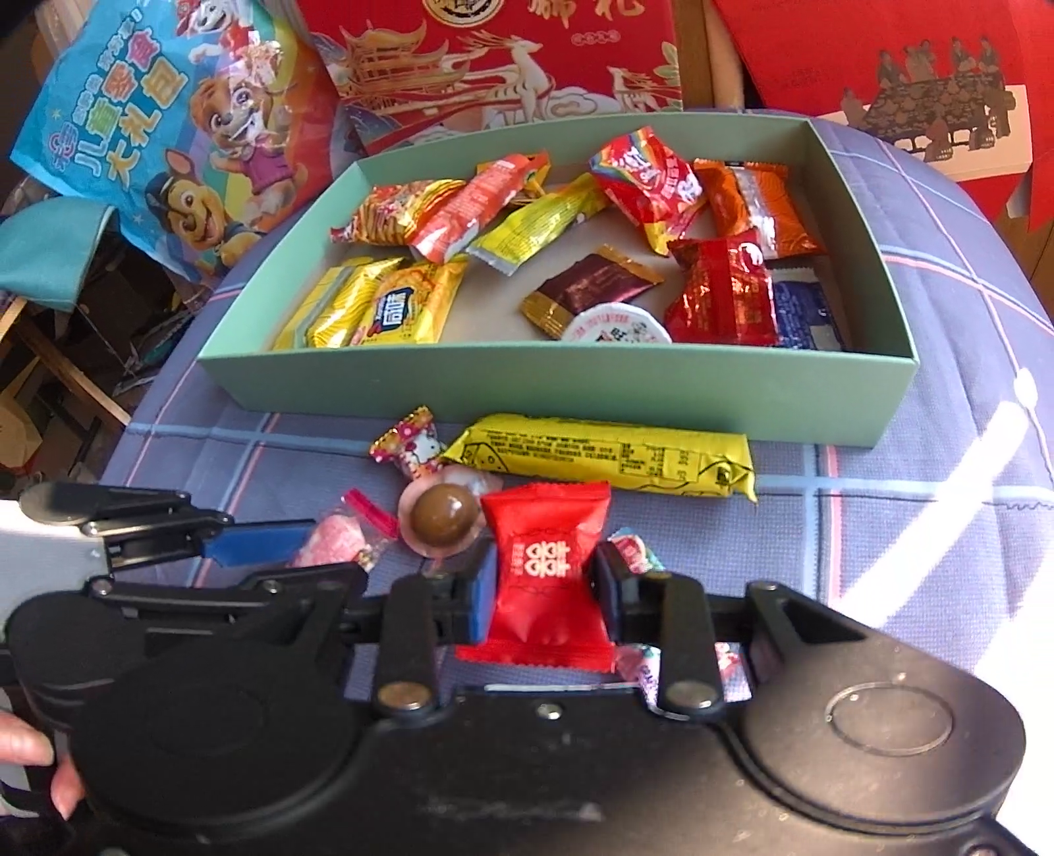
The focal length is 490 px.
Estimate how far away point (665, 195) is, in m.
0.283
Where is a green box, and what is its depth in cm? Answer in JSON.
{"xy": [763, 394], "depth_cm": 17.6}
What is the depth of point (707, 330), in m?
0.223
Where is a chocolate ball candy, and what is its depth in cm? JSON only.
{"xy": [444, 512], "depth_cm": 20.4}
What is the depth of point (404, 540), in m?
0.215
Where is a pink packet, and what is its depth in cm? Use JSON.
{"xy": [356, 530], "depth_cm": 20.1}
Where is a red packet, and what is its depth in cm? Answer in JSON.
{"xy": [547, 527], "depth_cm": 14.3}
